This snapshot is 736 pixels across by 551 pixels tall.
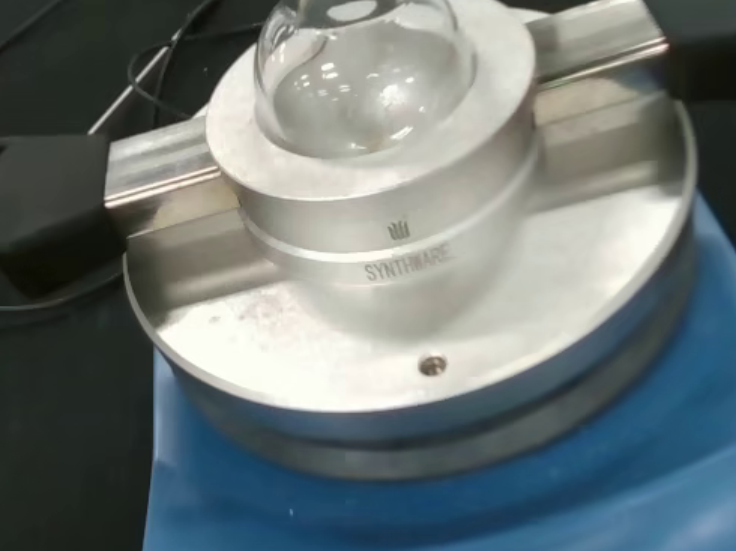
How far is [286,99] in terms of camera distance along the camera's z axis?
0.681 feet

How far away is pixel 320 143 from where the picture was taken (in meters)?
0.204

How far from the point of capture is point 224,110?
8.78 inches

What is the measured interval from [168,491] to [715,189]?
21.9 cm

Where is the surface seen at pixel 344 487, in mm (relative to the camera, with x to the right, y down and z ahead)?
(-6, 51, 217)

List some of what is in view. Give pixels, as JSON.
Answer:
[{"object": "clear round flask", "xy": [362, 51]}]

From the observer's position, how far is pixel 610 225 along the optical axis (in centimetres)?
20.7

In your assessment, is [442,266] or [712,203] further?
[712,203]

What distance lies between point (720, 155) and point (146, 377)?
0.224 meters

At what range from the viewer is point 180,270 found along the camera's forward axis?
22.7 cm

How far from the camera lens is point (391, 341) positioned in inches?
7.99

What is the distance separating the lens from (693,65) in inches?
7.91

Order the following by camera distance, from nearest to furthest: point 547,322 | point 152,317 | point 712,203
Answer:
point 547,322 < point 152,317 < point 712,203

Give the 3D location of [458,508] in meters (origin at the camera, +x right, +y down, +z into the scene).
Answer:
(0.020, 0.053, 0.206)

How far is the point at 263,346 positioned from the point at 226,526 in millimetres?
45

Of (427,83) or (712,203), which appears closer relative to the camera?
(427,83)

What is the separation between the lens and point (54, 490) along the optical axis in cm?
30.5
